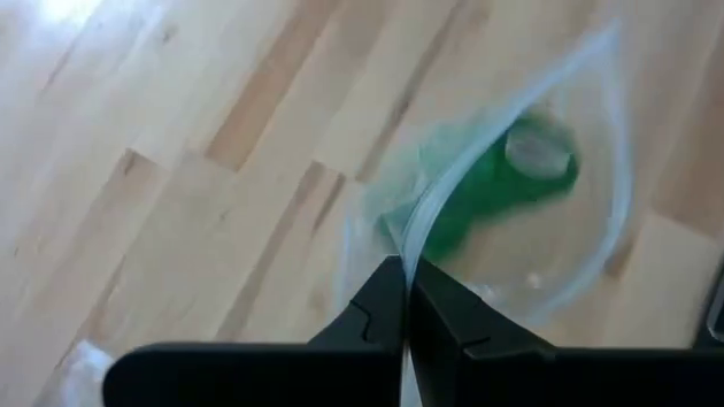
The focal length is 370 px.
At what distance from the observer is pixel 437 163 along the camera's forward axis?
0.854 ft

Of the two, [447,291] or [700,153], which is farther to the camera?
[700,153]

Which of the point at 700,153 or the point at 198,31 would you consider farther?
the point at 198,31

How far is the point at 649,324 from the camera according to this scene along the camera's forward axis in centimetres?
23.5

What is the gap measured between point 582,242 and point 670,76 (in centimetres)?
14.1

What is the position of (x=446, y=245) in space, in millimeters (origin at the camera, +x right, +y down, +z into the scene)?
(57, 28, 252)

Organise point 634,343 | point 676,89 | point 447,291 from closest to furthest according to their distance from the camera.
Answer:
point 447,291, point 634,343, point 676,89

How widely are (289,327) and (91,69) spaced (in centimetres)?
25.5

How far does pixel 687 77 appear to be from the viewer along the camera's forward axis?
26.4 centimetres

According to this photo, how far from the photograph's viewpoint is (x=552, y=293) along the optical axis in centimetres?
24.2

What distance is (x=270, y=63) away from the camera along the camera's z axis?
28.6cm

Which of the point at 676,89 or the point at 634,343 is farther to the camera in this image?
the point at 676,89

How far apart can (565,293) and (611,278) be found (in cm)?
3.2

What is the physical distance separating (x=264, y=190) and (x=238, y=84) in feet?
0.284

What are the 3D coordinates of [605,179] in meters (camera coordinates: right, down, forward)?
(0.168, -0.016, 0.254)

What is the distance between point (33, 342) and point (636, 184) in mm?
430

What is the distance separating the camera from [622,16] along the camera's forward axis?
27.6 cm

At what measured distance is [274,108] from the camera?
10.97 inches

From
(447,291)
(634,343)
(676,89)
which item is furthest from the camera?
(676,89)

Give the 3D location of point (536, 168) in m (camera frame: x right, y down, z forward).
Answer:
(0.121, -0.024, 0.256)

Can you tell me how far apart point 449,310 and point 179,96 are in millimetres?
285

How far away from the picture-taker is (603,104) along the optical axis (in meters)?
0.264

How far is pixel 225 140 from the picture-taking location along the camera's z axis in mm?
276
